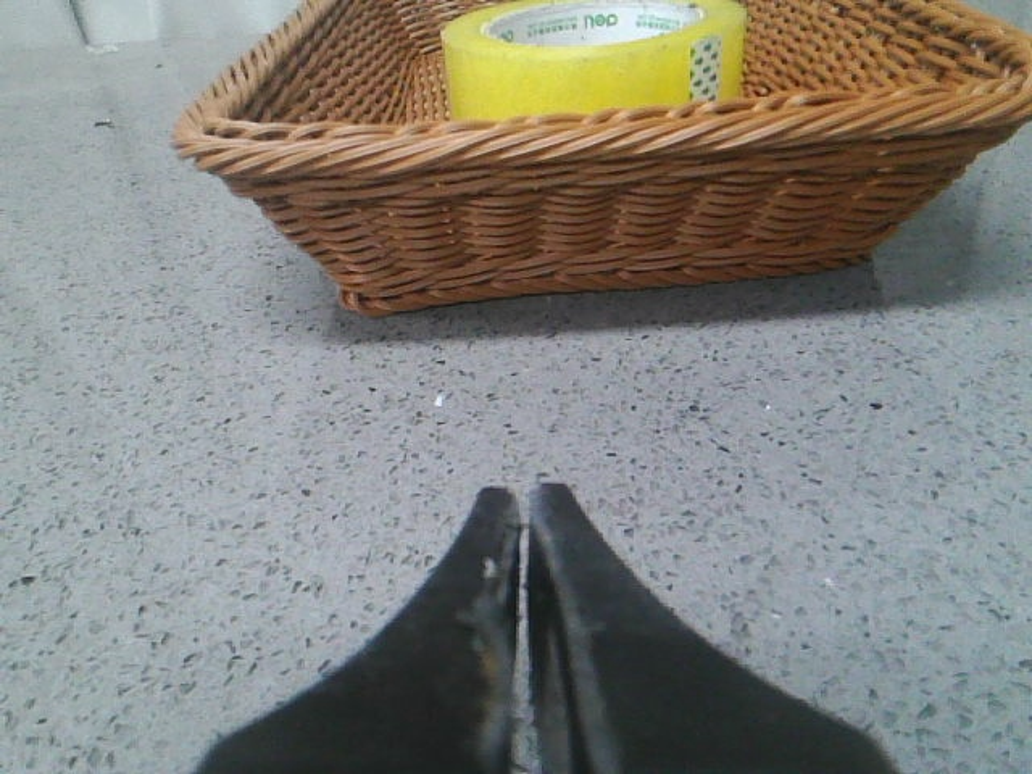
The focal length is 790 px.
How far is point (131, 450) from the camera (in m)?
0.215
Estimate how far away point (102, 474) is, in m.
0.208
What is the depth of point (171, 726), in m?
0.149
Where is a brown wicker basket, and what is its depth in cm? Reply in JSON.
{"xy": [876, 97], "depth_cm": 19.9}
